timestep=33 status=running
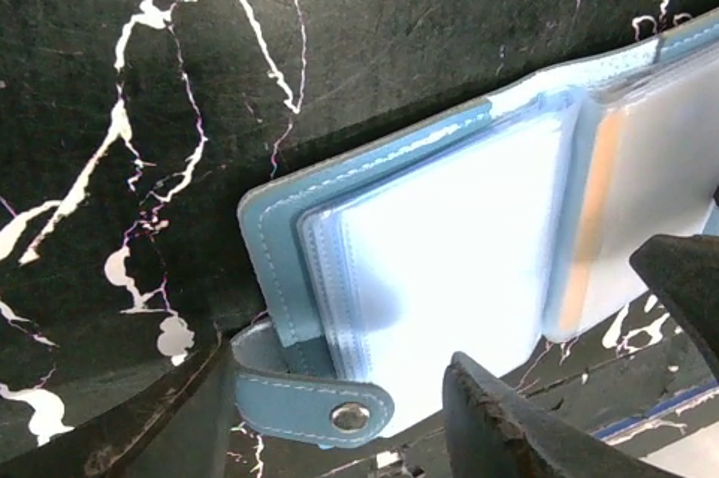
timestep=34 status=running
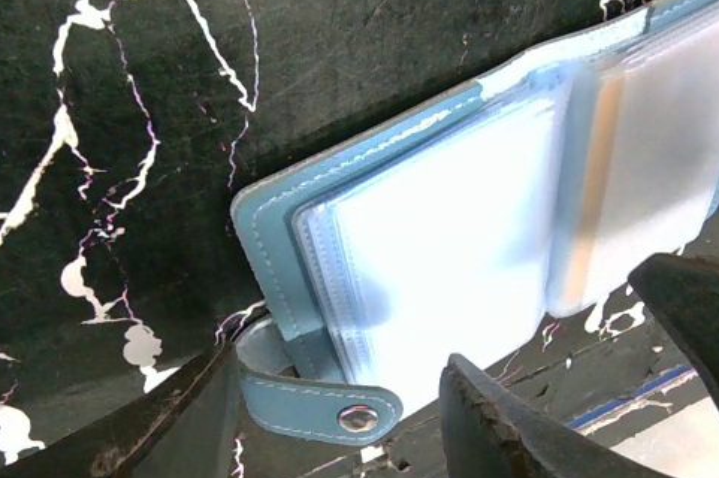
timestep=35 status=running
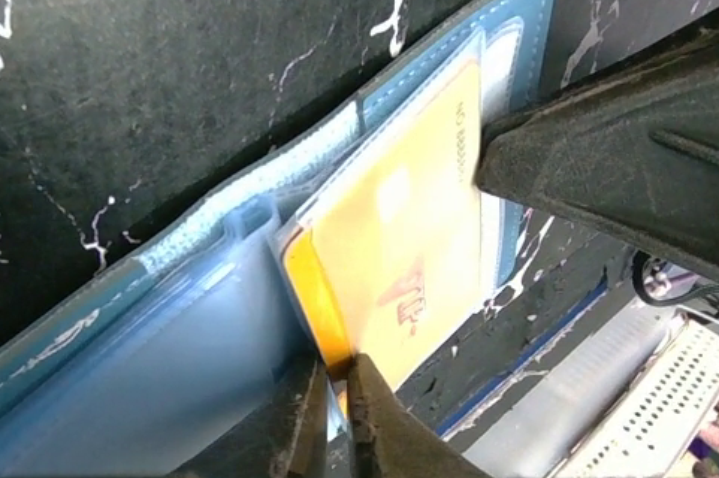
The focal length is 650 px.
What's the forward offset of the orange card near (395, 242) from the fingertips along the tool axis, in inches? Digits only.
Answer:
0.5
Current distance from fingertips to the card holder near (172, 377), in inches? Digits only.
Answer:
1.8
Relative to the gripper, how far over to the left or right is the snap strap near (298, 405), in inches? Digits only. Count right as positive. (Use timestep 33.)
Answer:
-0.3
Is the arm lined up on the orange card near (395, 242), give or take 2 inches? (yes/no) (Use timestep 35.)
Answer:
yes
